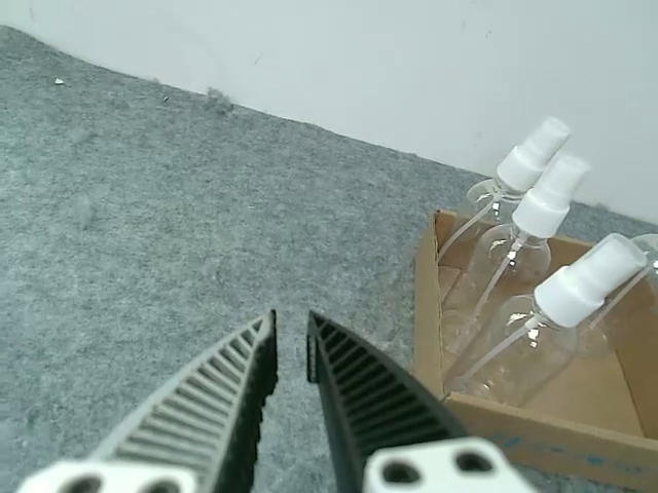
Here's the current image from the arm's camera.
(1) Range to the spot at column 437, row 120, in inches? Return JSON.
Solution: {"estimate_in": 22.3}
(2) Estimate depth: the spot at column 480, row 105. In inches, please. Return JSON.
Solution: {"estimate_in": 21.3}
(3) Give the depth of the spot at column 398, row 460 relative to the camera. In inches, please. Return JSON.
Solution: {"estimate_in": 3.2}
